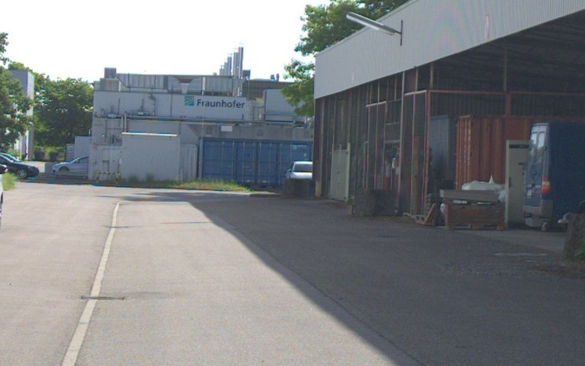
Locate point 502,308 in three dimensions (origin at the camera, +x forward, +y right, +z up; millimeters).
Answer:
(20760, 2112, -1258)

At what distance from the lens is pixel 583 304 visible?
2178 cm

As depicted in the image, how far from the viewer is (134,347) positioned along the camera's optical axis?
1644 cm

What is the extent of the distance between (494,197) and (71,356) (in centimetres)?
2959

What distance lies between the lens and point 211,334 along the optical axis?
17.8 m

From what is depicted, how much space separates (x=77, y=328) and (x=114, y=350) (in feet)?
6.51

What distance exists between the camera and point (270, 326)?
18.8 m

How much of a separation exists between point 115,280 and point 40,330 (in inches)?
315

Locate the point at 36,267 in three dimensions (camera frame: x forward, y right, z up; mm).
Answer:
(27133, -3406, -1112)

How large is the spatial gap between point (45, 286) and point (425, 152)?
31.8 m

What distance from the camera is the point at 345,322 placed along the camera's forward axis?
19.1 m

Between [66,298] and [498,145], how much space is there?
2752cm

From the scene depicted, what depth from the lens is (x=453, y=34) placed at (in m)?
49.1

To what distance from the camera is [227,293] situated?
2324cm

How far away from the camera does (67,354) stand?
51.6ft

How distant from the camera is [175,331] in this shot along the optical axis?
59.4 ft

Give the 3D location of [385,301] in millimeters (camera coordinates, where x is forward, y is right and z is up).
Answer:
(21793, 986, -1252)

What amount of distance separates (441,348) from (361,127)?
56631mm
